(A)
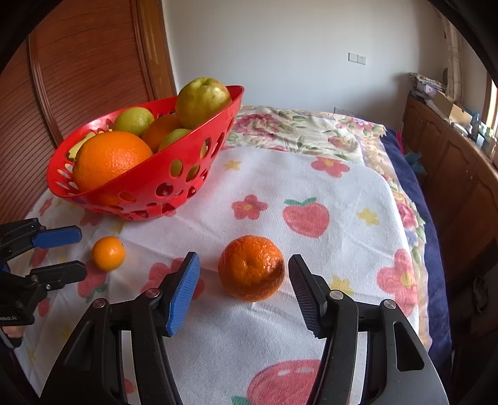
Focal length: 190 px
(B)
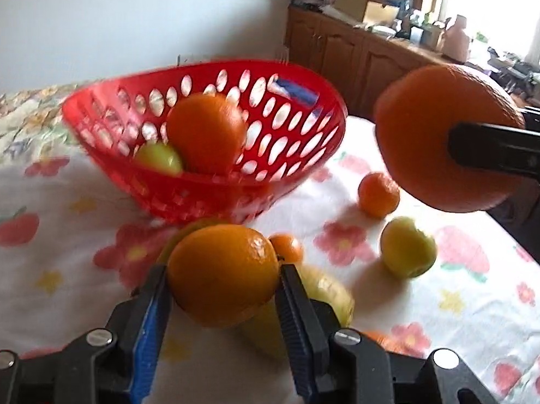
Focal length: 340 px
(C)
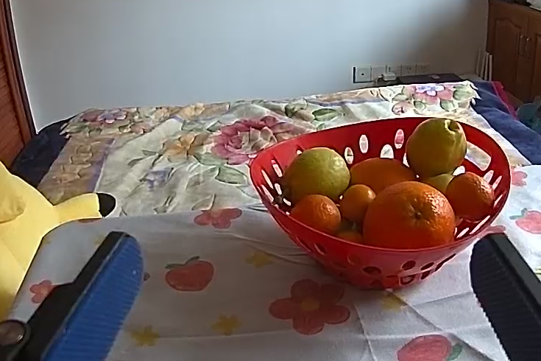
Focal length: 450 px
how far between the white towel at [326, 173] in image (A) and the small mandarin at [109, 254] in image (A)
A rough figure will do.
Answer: 10 in or so.
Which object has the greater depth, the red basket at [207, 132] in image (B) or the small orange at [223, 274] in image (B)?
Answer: I'd go with the red basket.
